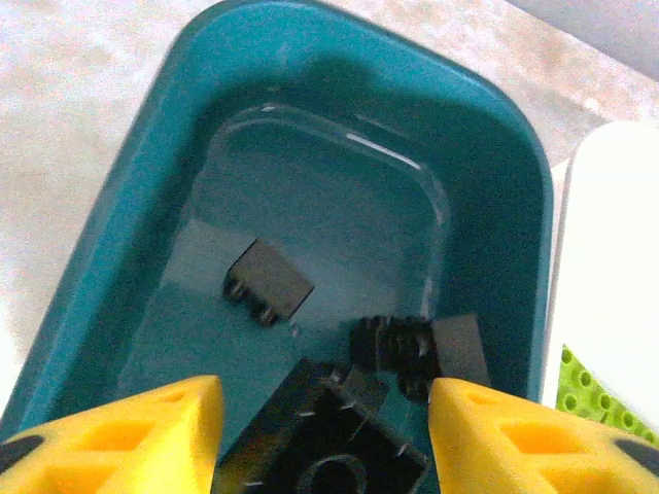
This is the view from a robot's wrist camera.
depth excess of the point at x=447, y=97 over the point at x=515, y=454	0.125 m.
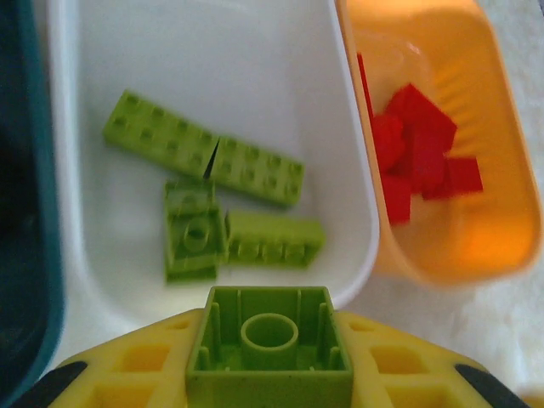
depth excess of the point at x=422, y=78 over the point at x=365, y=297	0.070 m.
